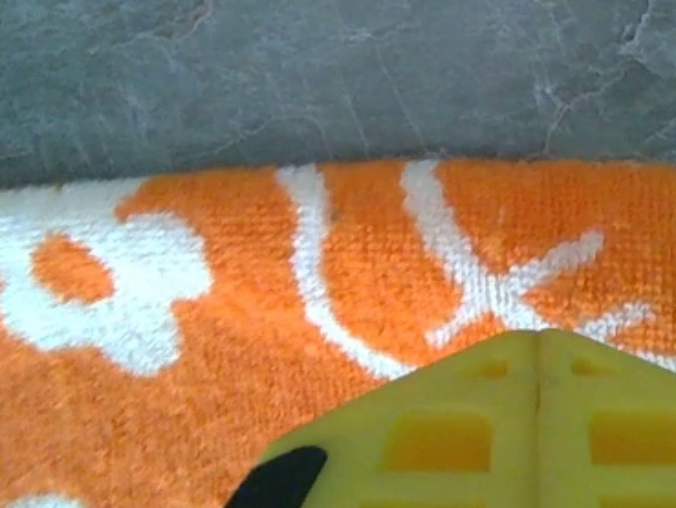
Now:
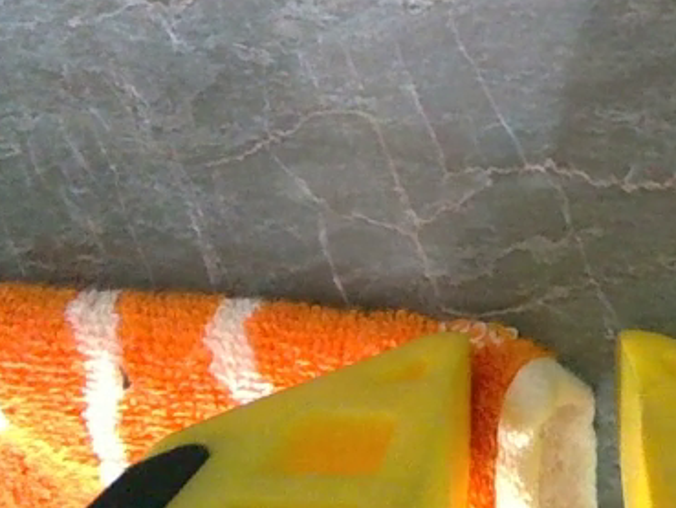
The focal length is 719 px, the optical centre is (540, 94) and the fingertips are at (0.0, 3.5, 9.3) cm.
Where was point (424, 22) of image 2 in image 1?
[359, 53]
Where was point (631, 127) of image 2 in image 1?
[497, 125]
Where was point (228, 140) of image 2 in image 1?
[207, 138]
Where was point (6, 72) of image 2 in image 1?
[31, 88]
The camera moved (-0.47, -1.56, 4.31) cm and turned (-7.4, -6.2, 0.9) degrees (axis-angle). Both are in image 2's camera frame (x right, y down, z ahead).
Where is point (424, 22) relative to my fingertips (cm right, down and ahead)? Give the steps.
Match in image 1: (359, 53)
Lens distortion: small
Without the rotation = (359, 53) rotated by (7.4, 6.2, -0.9) degrees = (436, -37)
Disparity in y = -37 - 22 = -59 px
Pixels from centre = -37 - 94 = -131 px
Depth = (focal length × move down - pixels from centre × move ahead) / disparity = (719 × (-1.56) - (-131) × 4.31) / (-59) = (-1121.64 - (-564.61)) / (-59) = -557.03 / (-59) = 9.4 cm
Right of the camera = (x - centre x) × depth / focal length = (424 - 540) × 9.4 / 719 = -1.5 cm
Down from the camera = (y - centre y) × depth / focal length = (22 - 94) × 9.4 / 719 = -0.9 cm
Offset = (right, down, depth) - fingertips = (-1.5, -0.9, 9.4) - (0.0, 3.5, 9.3) = (-1.5, -4.4, 0.1) cm
Would closing now pinch that exact spot? no
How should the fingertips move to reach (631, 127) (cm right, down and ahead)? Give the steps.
Match in image 1: (497, 125)
Lens distortion: small
Without the rotation = (497, 125) rotated by (7.4, 6.2, -0.9) degrees = (575, 32)
Disparity in y = 32 - 127 = -95 px
Pixels from centre = 32 - 94 = -62 px
Depth = (focal length × move down - pixels from centre × move ahead) / disparity = (719 × (-1.56) - (-62) × 4.31) / (-95) = (-1121.64 - (-267.22)) / (-95) = -854.42 / (-95) = 9.0 cm
Right of the camera = (x - centre x) × depth / focal length = (631 - 540) × 9.0 / 719 = 1.1 cm
Down from the camera = (y - centre y) × depth / focal length = (127 - 94) × 9.0 / 719 = 0.4 cm
Offset = (right, down, depth) - fingertips = (1.1, 0.4, 9.0) - (0.0, 3.5, 9.3) = (1.1, -3.1, -0.3) cm
Would closing now pinch that exact spot? no
